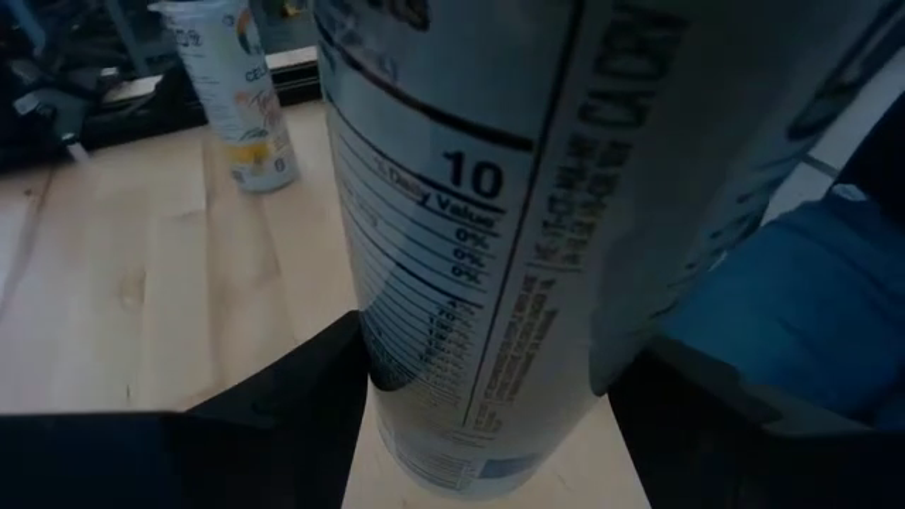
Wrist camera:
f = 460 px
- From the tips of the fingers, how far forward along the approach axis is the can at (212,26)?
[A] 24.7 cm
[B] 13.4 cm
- A
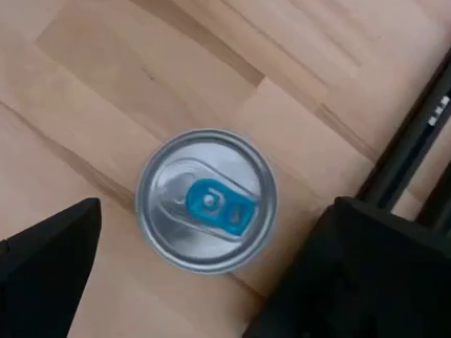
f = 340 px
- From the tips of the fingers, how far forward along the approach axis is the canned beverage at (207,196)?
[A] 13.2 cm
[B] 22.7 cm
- A
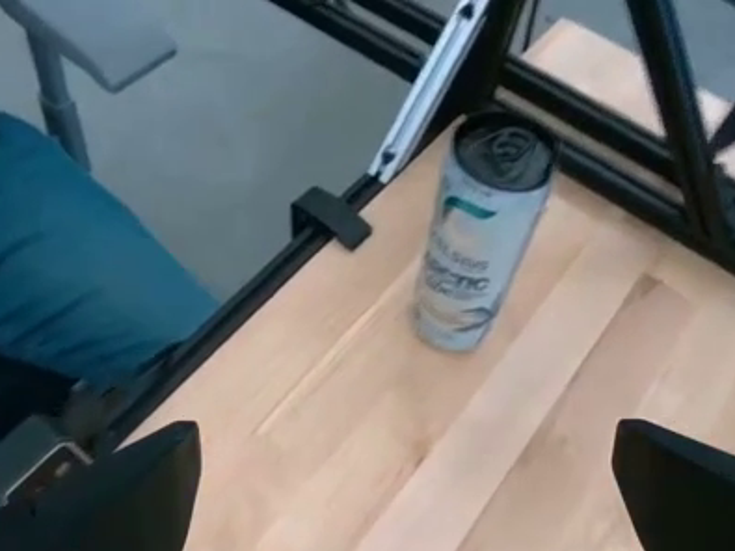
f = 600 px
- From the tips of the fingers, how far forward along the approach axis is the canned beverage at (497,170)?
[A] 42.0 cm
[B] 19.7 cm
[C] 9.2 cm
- B
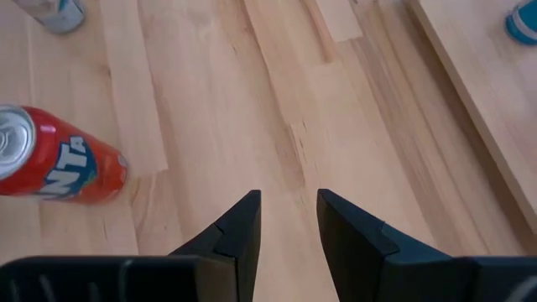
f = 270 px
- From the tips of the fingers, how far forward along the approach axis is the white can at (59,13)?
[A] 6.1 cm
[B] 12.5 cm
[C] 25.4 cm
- C
